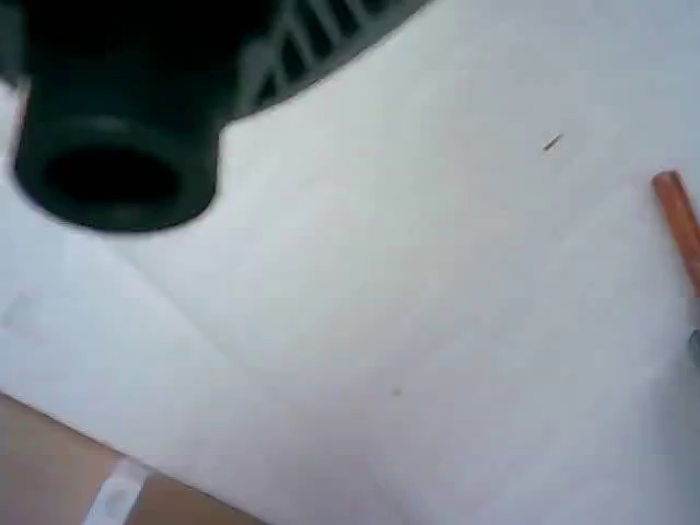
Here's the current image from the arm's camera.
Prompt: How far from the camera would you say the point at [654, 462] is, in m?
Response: 0.339 m or so.

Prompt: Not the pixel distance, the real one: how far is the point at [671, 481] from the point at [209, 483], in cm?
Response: It comes to 30.7 cm.

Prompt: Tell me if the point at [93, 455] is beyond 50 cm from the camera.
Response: no

